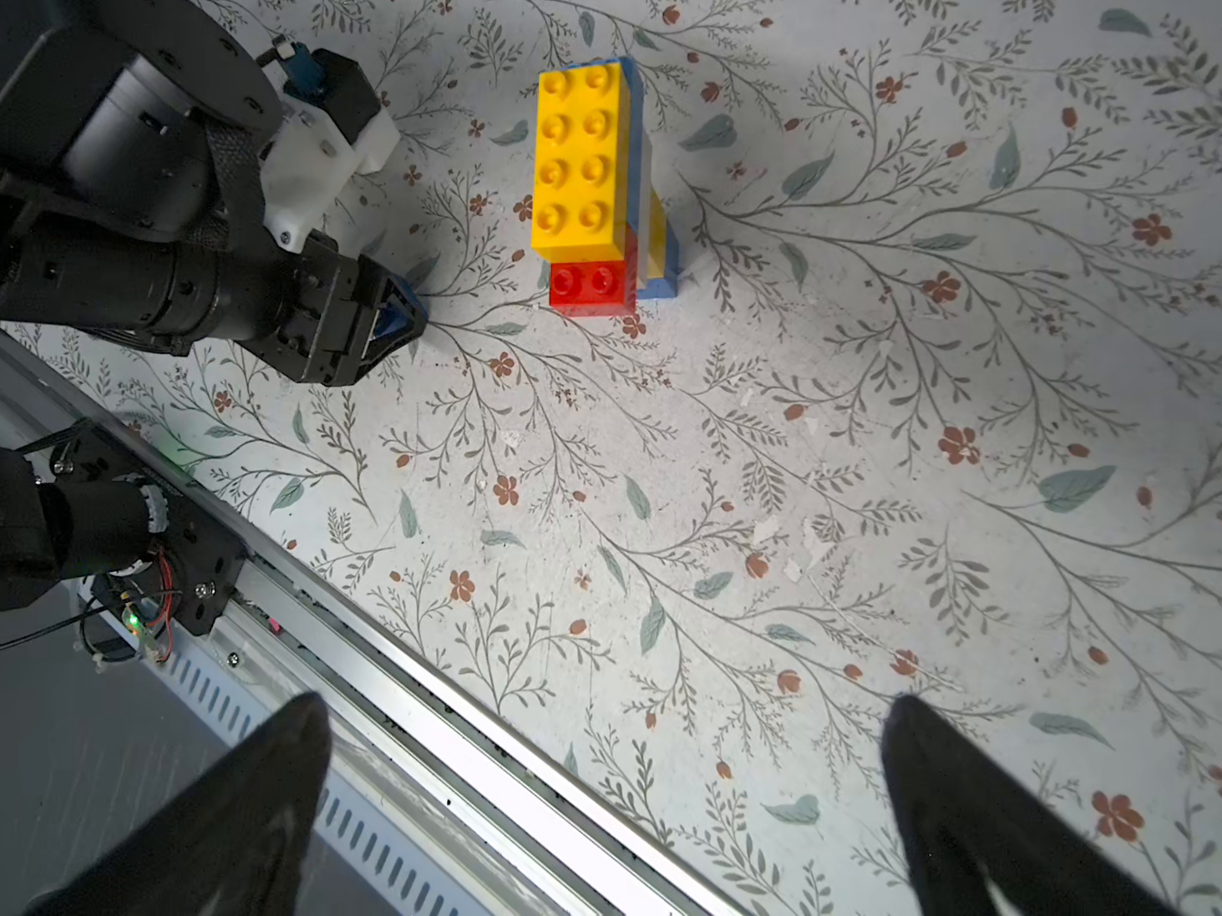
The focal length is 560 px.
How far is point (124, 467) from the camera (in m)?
0.44
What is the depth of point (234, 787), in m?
0.07
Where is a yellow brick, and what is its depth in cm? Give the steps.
Pixel: (582, 103)
Opposite edges: (534, 161), (628, 165)
Size in pixels = √((628 - 534)² + (165 - 161)²) = 94 px
True size ≈ 3.4 cm
Depth = focal length · true size / size in pixels = 560 · 3.4 / 94 = 20.3 cm
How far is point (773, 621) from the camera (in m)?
0.30
